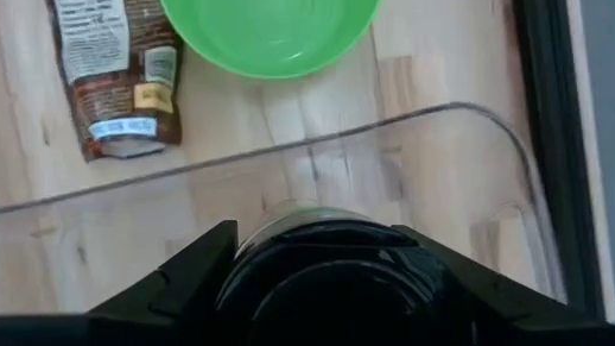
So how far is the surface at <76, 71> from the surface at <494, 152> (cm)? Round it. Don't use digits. Twenty-seven centimetres
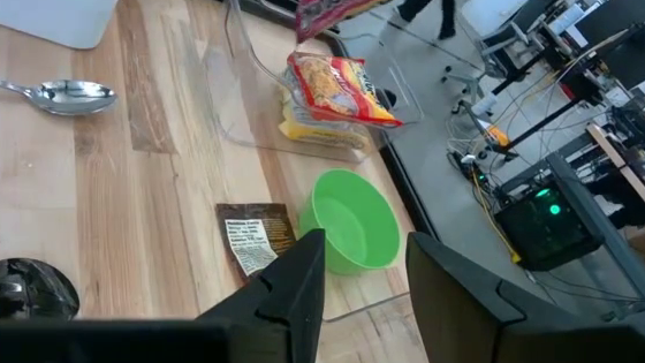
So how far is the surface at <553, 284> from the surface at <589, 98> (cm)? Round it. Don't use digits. One hundred forty-eight centimetres
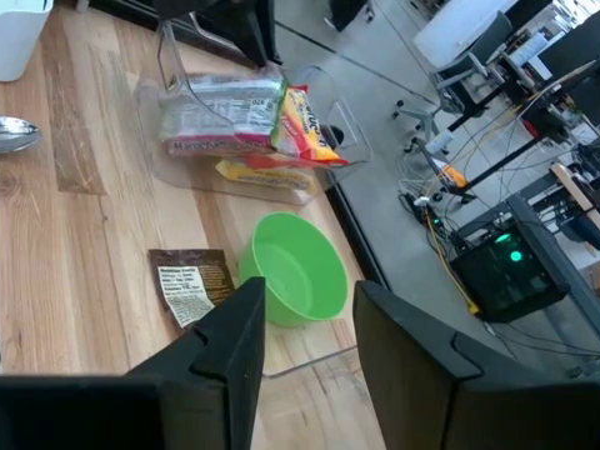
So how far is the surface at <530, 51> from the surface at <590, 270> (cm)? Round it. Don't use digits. One hundred sixty-seven centimetres
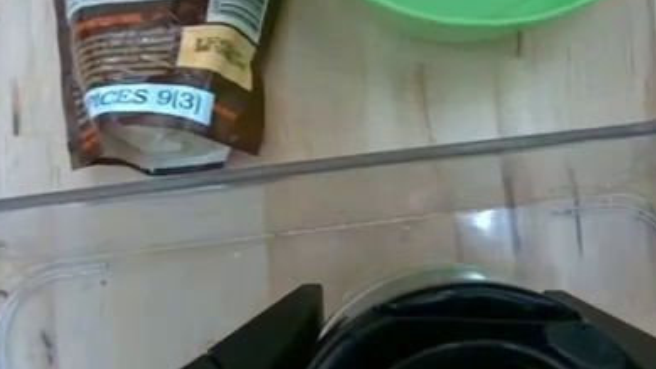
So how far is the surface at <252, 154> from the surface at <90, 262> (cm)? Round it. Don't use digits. Seven centimetres
